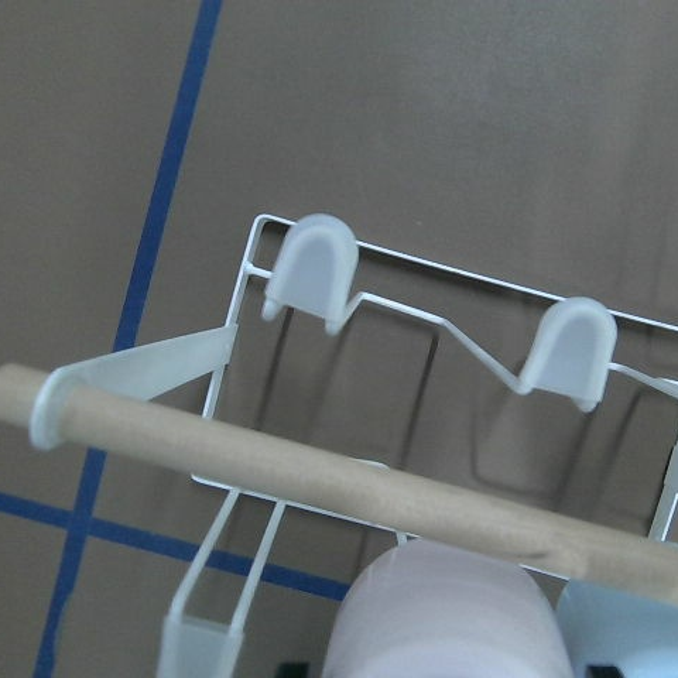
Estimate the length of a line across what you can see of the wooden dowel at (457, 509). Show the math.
Actual size ≈ 1.3 cm
Edges: (448, 543), (463, 489)
Size in the image = √((463 − 448)² + (543 − 489)²) = 56 px
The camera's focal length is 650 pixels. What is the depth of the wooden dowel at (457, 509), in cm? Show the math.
Distance from the camera = focal length × actual size ÷ size in the image = 650 × 1.3 ÷ 56 = 15.1 cm
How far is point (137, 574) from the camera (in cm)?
33.0
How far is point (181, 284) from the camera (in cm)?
32.1
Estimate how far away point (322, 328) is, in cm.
32.0
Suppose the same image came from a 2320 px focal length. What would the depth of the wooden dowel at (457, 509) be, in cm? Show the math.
Distance from the camera = focal length × actual size ÷ size in the image = 2320 × 1.3 ÷ 56 = 53.9 cm
